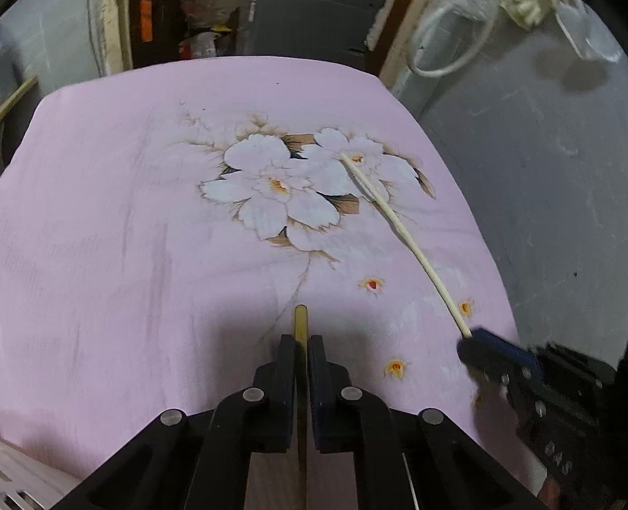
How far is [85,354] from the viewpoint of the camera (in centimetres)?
9.2

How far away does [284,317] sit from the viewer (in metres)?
0.130

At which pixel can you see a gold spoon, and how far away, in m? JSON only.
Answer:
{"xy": [299, 320], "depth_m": 0.129}

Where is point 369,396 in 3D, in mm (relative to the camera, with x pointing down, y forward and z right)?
(44, 74, 18)

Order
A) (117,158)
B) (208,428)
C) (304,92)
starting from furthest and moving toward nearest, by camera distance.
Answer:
(304,92) > (117,158) > (208,428)

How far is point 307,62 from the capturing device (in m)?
0.287

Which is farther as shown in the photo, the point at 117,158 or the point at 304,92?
the point at 304,92

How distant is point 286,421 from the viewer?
6.7 centimetres

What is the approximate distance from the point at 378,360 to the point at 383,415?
0.217 feet

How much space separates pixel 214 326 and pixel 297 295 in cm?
4.6

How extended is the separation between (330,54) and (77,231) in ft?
3.414

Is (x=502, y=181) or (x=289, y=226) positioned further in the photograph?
(x=502, y=181)

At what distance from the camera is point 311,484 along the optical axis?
0.089m

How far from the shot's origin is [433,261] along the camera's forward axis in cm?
17.3

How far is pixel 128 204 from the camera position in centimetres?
14.1

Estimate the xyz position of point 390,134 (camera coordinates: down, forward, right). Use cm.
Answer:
(-12.5, 24.5, 7.9)

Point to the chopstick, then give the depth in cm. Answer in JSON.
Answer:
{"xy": [394, 221], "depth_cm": 18.3}

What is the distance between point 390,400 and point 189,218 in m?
0.155

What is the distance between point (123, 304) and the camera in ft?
0.367
